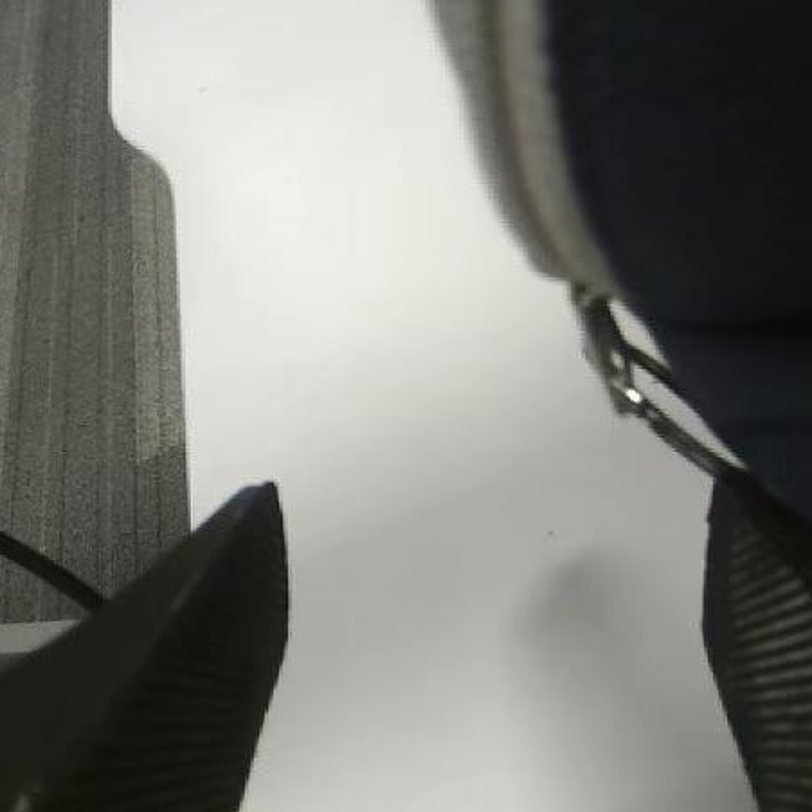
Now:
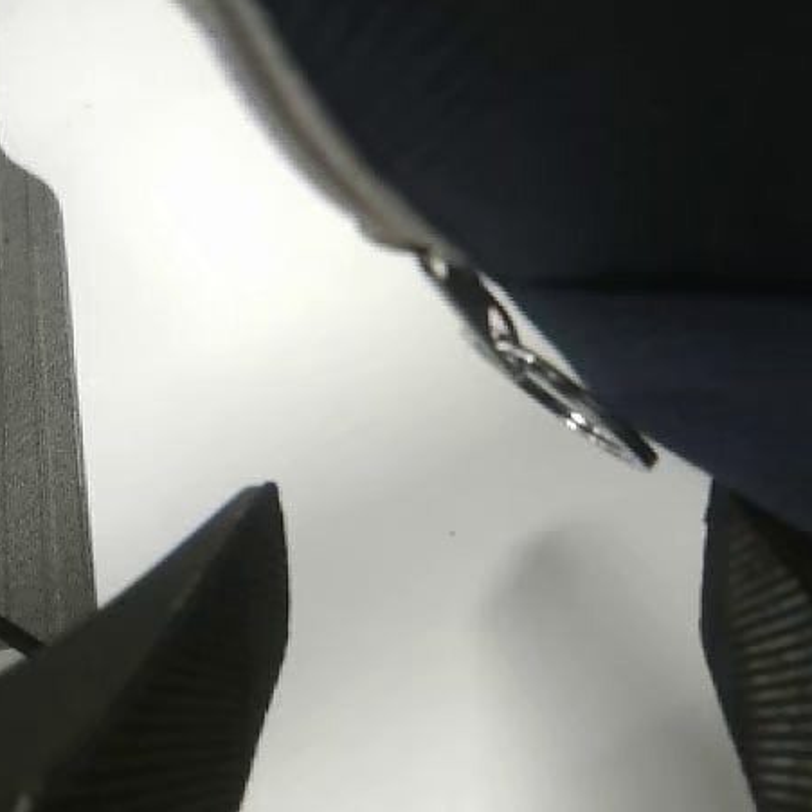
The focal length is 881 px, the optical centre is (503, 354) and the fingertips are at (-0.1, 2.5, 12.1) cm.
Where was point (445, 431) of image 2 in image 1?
[525, 435]
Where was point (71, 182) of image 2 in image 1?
[183, 163]
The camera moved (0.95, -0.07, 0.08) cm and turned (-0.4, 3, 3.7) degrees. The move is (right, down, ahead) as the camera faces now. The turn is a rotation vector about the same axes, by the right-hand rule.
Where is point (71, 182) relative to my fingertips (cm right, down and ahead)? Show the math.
Same point in image 1: (183, 163)
Lens distortion: too large to triangulate
Depth by eye ≈ 28.7 cm
Right of the camera ≈ -13.9 cm
Down from the camera ≈ -5.5 cm
From the fingertips = (right, down, depth) − fingertips = (-13.9, -5.5, 28.7) − (-0.1, 2.5, 12.1) = (-13.8, -8.0, 16.6) cm
Would the fingertips close on that exact spot? no
